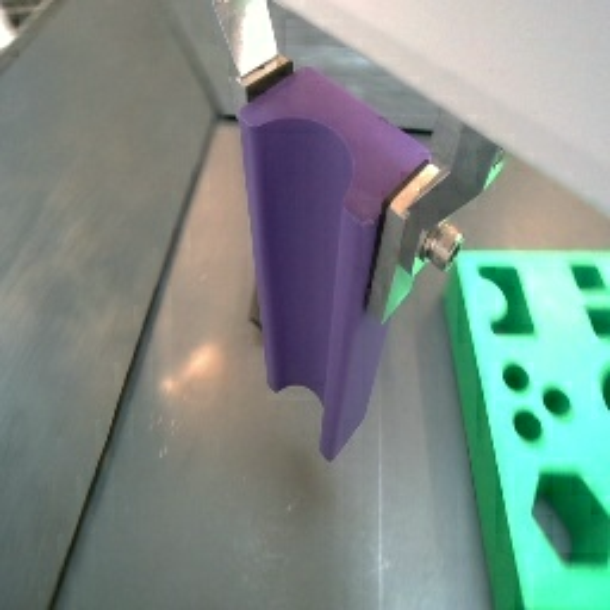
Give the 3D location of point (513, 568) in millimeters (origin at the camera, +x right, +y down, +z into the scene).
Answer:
(146, 132, 249)

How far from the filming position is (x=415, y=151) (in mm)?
126

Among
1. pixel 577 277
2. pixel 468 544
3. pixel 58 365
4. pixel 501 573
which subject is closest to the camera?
pixel 501 573

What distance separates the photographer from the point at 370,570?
29.1cm

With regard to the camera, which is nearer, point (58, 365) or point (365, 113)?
point (365, 113)

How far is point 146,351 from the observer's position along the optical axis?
1.276 ft

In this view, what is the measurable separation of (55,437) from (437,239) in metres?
0.331

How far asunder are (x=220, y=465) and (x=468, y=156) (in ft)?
0.969

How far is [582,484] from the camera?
270 mm

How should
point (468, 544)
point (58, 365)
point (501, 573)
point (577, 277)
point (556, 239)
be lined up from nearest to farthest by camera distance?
1. point (501, 573)
2. point (468, 544)
3. point (58, 365)
4. point (577, 277)
5. point (556, 239)

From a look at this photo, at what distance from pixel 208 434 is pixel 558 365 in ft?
1.010

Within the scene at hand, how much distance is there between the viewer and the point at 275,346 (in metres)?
0.220

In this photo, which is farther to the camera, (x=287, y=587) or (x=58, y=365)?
(x=58, y=365)

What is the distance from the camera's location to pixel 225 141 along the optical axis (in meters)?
0.545

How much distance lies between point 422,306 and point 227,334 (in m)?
0.210

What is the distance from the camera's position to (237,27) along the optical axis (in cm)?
12.9

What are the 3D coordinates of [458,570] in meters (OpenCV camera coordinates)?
(0.126, 0.154, 0.289)

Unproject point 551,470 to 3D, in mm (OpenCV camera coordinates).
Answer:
(187, 90, 272)

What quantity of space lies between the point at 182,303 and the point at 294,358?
222 mm

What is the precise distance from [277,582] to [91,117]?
0.410m

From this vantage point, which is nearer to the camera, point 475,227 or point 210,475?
point 210,475

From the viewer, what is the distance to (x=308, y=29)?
0.535 metres

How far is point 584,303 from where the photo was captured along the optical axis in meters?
0.336
